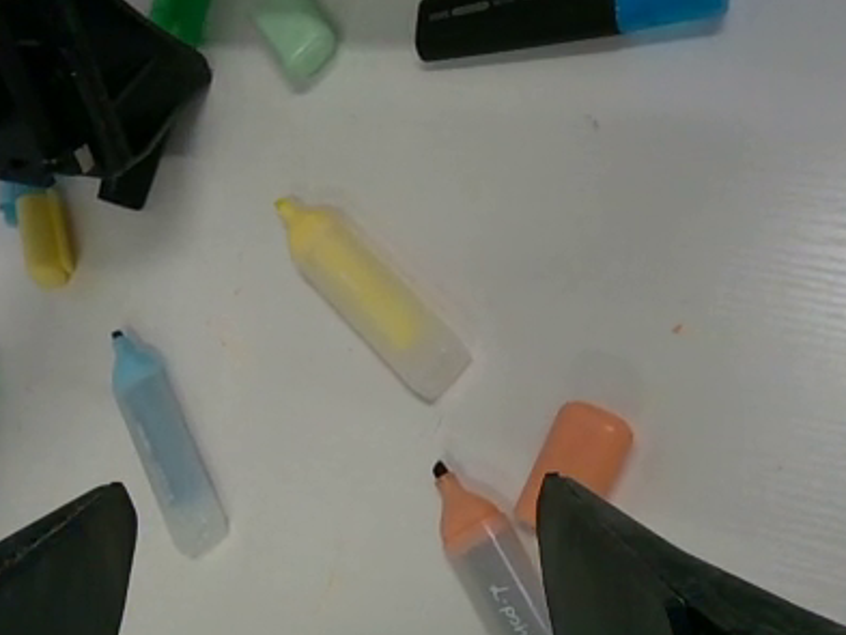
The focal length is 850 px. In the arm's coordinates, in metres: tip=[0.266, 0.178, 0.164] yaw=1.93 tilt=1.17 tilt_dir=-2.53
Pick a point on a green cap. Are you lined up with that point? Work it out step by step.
Green cap: pixel (181, 1)
Where the gripper would land if lowered vertically: (574, 533)
Offset right in the picture ≈ -0.144 m
Offset up in the picture ≈ 0.227 m
Picture right, in the arm's axes = (cos(yaw), sin(yaw)) = (cos(1.93), sin(1.93)) = (-0.352, 0.936)
Picture up, in the arm's axes = (-sin(yaw), cos(yaw)) = (-0.936, -0.352)
Move = offset right * picture right + offset up * picture up = -0.144 * (-0.352, 0.936) + 0.227 * (-0.936, -0.352) = (-0.162, -0.215) m
Target = tip + move = (0.266, 0.178) + (-0.162, -0.215) = (0.104, -0.037) m
Length of the move = sqrt((-0.162)^2 + (-0.215)^2) = 0.269 m
Lined up (within 0.02 m)? 0.269 >= 0.02, so no
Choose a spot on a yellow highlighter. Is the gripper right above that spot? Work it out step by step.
Yellow highlighter: pixel (371, 304)
Where the gripper would land if lowered vertically: (574, 533)
Offset right in the picture ≈ -0.062 m
Offset up in the picture ≈ 0.081 m
Picture right, in the arm's axes = (cos(yaw), sin(yaw)) = (cos(1.93), sin(1.93)) = (-0.352, 0.936)
Picture up, in the arm's axes = (-sin(yaw), cos(yaw)) = (-0.936, -0.352)
Move = offset right * picture right + offset up * picture up = -0.062 * (-0.352, 0.936) + 0.081 * (-0.936, -0.352) = (-0.054, -0.087) m
Target = tip + move = (0.266, 0.178) + (-0.054, -0.087) = (0.212, 0.091) m
Length of the move = sqrt((-0.054)^2 + (-0.087)^2) = 0.102 m
Lined up (within 0.02 m)? 0.102 >= 0.02, so no
